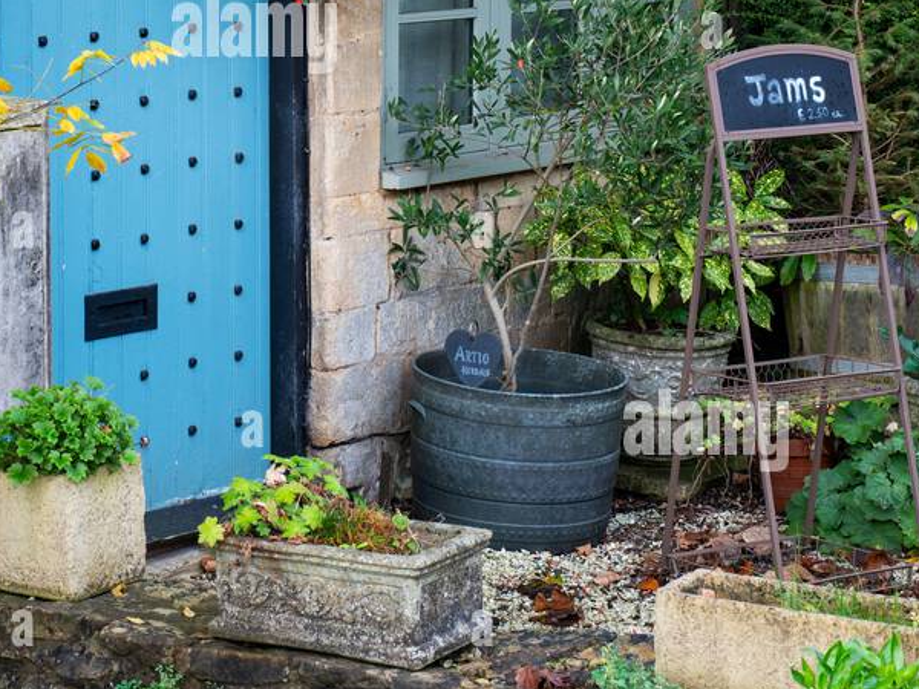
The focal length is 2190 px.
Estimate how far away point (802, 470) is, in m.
7.781
